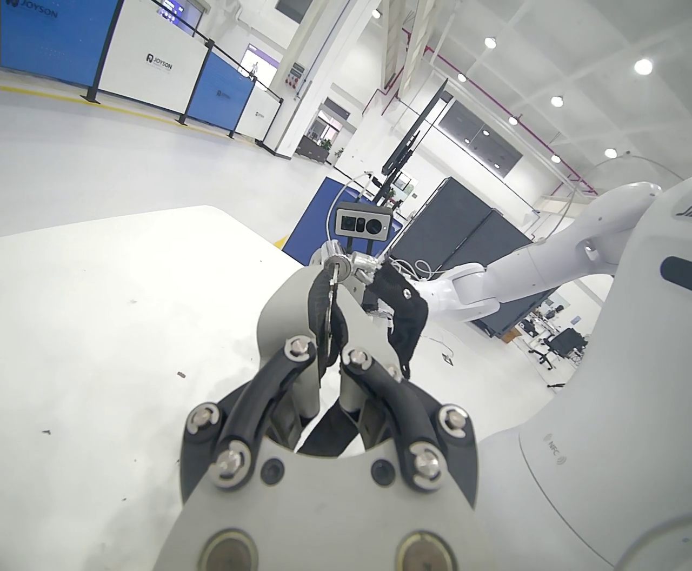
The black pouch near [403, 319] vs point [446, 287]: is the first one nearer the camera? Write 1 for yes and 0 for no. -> 1
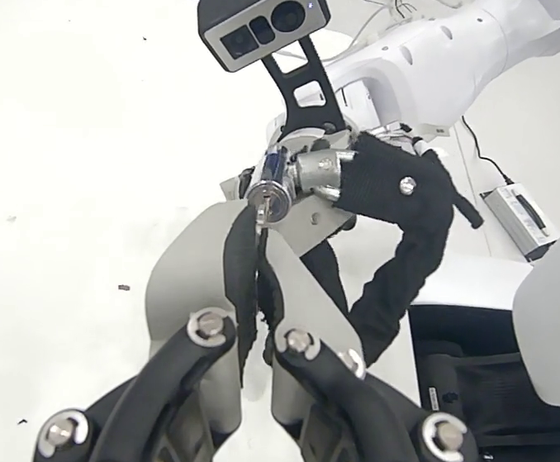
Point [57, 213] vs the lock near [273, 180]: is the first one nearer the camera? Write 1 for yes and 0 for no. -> 0
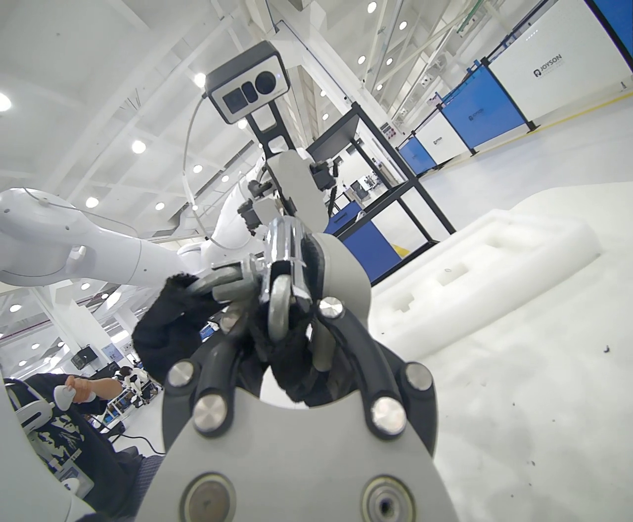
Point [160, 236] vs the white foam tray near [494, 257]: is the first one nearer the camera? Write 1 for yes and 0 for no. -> 0
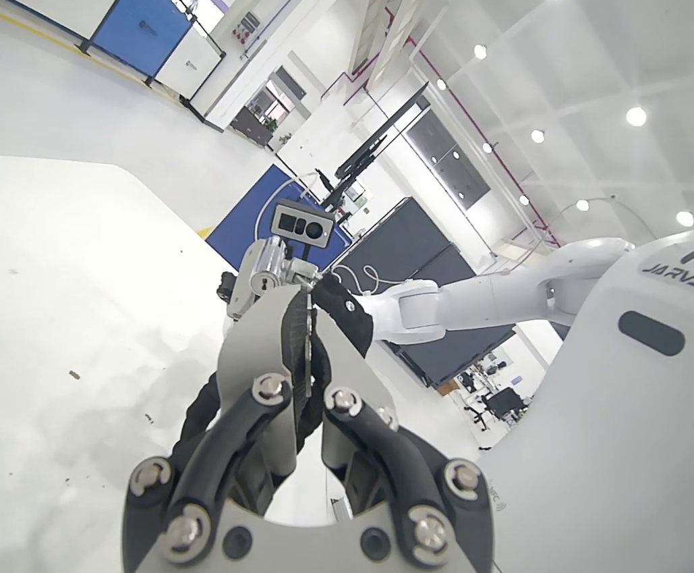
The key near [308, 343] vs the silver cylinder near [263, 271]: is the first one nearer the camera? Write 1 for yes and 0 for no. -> 1
